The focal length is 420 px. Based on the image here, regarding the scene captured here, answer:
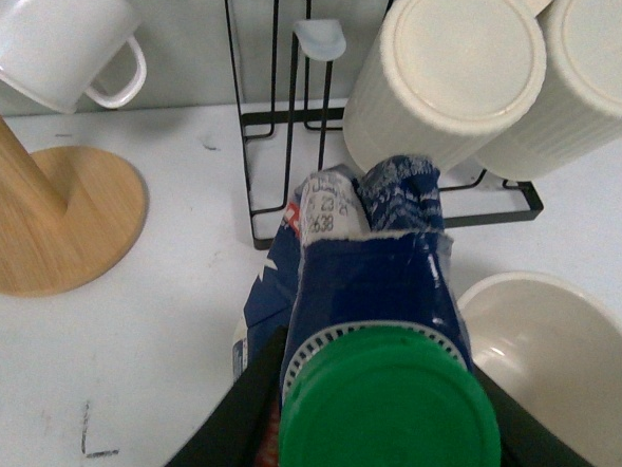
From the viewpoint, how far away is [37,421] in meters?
0.23

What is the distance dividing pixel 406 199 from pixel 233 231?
246 millimetres

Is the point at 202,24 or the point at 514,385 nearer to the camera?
the point at 514,385

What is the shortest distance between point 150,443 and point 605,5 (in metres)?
0.32

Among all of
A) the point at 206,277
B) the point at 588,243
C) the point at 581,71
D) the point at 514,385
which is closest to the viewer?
the point at 581,71

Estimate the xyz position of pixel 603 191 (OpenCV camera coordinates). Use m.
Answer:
(0.246, -0.035, 0.352)

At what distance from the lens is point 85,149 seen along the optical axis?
0.32 meters

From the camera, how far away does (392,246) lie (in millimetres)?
66

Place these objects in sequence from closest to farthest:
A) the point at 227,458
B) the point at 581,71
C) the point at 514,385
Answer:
1. the point at 227,458
2. the point at 581,71
3. the point at 514,385

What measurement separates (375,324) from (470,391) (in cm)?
1.5

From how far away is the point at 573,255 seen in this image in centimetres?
31.5

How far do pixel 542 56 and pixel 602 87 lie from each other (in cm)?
3.2

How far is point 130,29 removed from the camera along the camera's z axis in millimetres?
224

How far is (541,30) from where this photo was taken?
0.19m

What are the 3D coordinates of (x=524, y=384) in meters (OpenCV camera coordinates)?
(0.127, 0.090, 0.248)

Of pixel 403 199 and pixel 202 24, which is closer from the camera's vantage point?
pixel 403 199

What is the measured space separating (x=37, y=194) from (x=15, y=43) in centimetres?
10.9

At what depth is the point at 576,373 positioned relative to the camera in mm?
219

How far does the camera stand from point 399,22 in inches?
7.00

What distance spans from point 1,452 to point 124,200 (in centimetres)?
16.6

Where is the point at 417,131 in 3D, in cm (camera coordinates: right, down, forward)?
(4.7, -4.5, 18.6)

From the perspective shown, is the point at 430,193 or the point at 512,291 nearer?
the point at 430,193

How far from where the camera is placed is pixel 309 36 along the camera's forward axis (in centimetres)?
17.6
